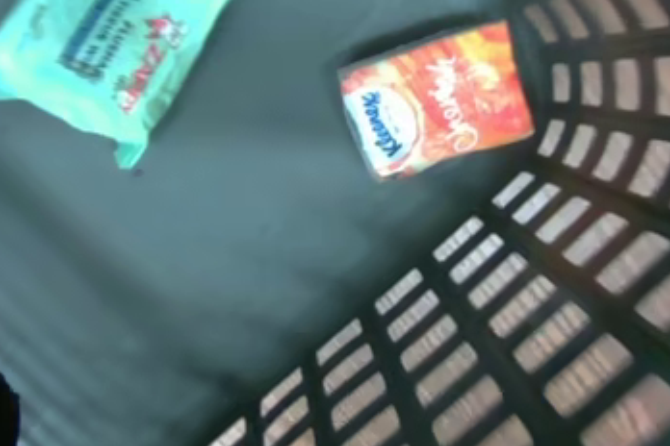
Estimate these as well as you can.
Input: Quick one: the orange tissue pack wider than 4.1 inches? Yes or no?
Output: No.
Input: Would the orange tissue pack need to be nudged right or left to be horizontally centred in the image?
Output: left
